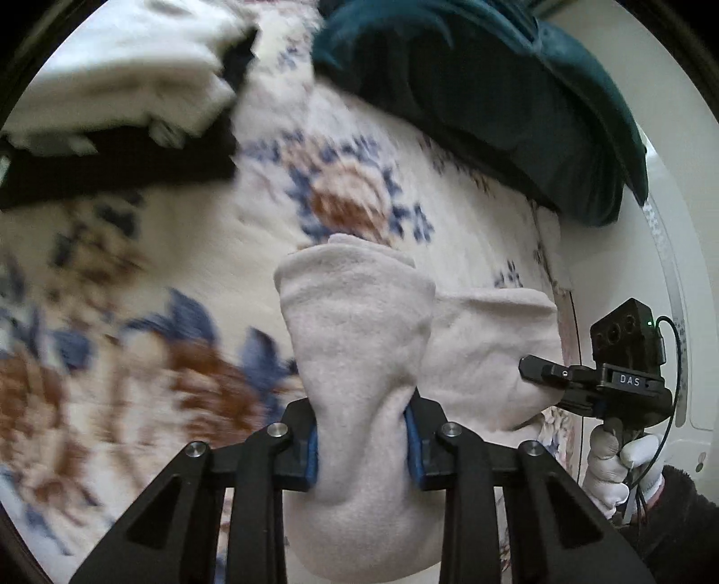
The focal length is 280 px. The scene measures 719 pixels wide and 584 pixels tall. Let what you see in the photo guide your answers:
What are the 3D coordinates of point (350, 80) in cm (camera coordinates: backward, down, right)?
(-30.7, -33.6, -1.6)

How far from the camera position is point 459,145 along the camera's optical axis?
1.213 feet

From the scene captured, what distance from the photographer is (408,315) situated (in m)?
0.110

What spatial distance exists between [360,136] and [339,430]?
352 mm

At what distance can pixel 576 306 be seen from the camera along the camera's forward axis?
0.533 meters

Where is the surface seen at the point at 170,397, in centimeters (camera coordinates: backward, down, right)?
(-15.9, 6.9, -14.3)

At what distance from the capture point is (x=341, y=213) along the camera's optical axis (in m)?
0.273

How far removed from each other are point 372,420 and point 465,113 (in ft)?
1.342

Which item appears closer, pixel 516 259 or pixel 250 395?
pixel 250 395

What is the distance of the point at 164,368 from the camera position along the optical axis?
0.534 ft

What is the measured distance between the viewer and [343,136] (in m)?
0.301

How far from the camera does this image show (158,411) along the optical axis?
5.93 inches

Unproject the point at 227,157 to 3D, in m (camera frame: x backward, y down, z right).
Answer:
(-0.216, -0.144, -0.131)

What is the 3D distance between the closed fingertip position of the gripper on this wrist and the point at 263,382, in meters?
0.107

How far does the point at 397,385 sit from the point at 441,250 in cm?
26.3

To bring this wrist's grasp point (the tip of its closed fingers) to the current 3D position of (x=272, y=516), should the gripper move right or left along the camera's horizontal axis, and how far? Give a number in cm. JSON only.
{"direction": "left", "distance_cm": 2.1}

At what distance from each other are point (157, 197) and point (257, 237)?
0.368 ft

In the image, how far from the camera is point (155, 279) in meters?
0.175

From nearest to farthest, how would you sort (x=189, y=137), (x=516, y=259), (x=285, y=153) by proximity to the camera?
(x=189, y=137)
(x=285, y=153)
(x=516, y=259)

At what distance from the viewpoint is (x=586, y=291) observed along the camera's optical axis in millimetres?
510

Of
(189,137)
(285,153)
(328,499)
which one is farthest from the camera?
(285,153)

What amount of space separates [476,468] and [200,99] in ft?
0.846

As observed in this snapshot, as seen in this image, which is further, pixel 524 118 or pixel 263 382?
pixel 524 118

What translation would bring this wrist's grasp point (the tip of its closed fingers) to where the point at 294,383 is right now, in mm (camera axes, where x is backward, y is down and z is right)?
(-82, 30, -55)

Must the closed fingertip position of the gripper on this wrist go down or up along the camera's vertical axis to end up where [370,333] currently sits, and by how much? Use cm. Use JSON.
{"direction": "up", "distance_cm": 2.4}

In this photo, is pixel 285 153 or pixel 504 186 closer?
pixel 285 153

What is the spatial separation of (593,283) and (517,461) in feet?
2.239
